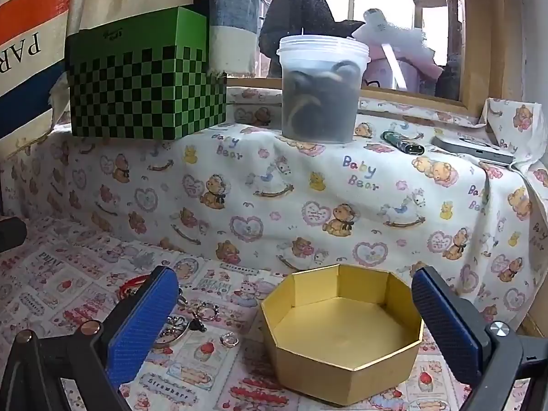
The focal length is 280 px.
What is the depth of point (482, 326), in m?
0.062
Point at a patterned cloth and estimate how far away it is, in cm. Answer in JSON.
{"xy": [210, 405], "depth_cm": 13.6}
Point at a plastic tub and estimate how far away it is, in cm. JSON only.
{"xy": [322, 68], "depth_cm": 24.3}
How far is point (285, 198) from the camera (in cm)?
27.4
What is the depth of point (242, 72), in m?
0.295
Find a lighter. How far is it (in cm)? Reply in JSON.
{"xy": [395, 140], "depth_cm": 28.6}
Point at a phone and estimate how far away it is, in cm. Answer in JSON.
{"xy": [456, 144], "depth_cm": 26.7}
